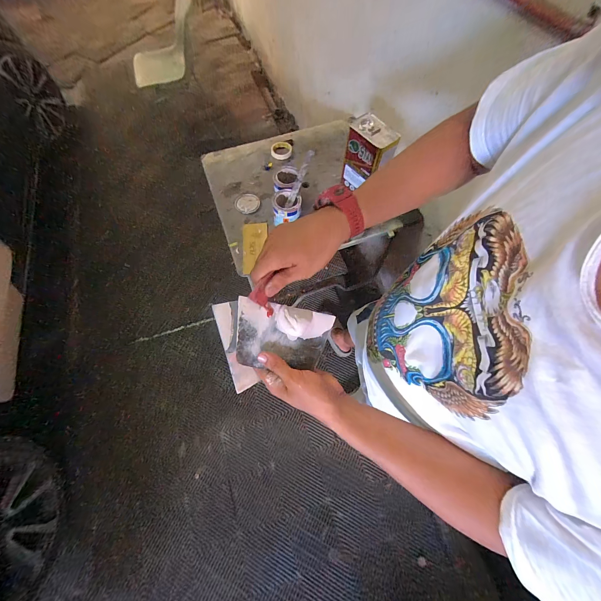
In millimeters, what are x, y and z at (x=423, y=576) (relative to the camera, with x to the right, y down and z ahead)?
(501, 1121, 1083)

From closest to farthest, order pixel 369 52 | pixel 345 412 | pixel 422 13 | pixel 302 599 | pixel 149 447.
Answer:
pixel 345 412, pixel 422 13, pixel 369 52, pixel 302 599, pixel 149 447

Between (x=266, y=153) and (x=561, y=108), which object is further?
(x=266, y=153)

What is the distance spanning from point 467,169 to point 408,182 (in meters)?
0.08

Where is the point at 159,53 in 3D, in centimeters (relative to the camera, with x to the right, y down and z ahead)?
(-106.6, -186.1, 201.5)

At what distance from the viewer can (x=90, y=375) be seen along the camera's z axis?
1321 mm

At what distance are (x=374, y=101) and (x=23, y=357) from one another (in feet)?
6.03

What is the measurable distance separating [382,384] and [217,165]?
3.636 feet

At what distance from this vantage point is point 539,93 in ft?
0.83

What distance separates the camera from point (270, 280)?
1.217ft

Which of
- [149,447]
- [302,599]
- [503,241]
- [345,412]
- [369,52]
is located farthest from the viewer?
[149,447]

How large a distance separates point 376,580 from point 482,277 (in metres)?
1.47

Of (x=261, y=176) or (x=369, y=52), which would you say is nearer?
(x=369, y=52)

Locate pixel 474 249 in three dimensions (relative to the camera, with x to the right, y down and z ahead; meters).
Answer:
(0.175, -0.051, 0.269)

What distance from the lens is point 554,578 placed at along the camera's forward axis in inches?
8.84

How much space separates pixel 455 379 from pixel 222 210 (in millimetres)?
1026

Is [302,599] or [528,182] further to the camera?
[302,599]

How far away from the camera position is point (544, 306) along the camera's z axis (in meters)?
0.19

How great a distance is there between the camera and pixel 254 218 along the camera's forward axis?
1052 millimetres

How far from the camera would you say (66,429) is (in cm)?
118.9

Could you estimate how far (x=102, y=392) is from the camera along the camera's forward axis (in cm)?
133.2

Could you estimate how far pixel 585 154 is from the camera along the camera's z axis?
193mm

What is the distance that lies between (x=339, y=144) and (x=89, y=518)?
6.439ft
